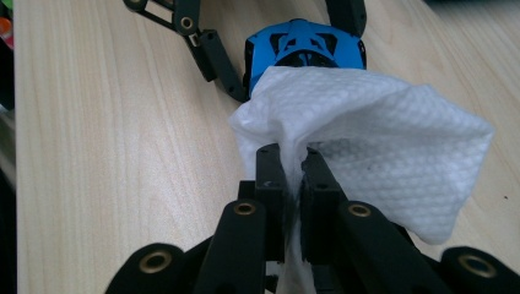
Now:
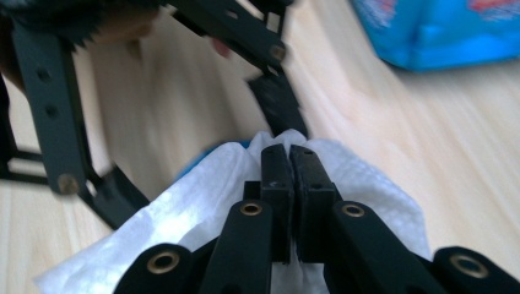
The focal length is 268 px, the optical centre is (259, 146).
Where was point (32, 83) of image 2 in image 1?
moved
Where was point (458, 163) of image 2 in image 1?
[487, 77]
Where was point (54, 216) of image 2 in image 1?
[153, 109]
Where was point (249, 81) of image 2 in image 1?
moved
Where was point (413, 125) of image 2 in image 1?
[446, 47]
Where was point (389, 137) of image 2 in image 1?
[424, 57]
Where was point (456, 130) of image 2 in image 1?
[487, 51]
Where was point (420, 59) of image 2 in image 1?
out of view
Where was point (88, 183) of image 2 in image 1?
moved
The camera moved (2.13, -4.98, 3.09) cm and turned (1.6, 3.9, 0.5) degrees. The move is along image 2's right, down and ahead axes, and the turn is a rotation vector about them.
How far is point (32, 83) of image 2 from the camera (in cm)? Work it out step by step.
Match in image 1: it moved, so can't triangulate
Depth by eye ≈ 7.7 cm
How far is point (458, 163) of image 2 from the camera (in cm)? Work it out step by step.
Match in image 1: (487, 77)
Lens distortion: small
Corrected for the turn = (487, 77) rotated by (-1.6, -3.9, -0.5) degrees = (455, 87)
Disparity in y = 87 - 163 = -76 px
Pixels from centre = 87 - 146 = -59 px
Depth = (focal length × move down - pixels from centre × move ahead) / disparity = (268 × (-4.98) - (-59) × 3.09) / (-76) = (-1334.64 - (-182.31)) / (-76) = -1152.33 / (-76) = 15.2 cm
